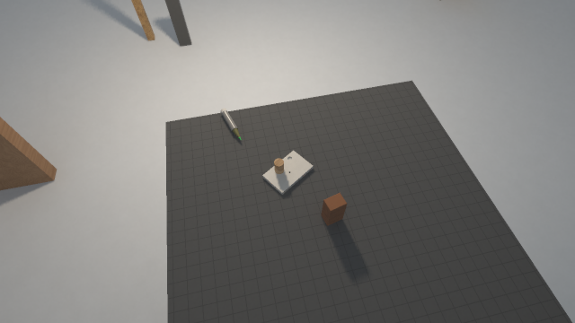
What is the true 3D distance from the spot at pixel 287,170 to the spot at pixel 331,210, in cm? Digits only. 18.4
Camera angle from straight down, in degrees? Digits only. 35
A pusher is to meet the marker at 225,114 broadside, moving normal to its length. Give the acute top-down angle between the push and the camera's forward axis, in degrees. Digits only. 61
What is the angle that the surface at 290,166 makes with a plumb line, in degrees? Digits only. 90
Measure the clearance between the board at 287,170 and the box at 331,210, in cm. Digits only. 10.3
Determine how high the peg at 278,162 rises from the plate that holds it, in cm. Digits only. 3.5
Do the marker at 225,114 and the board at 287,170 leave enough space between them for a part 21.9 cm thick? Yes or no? no
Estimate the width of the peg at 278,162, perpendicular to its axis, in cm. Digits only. 2.4
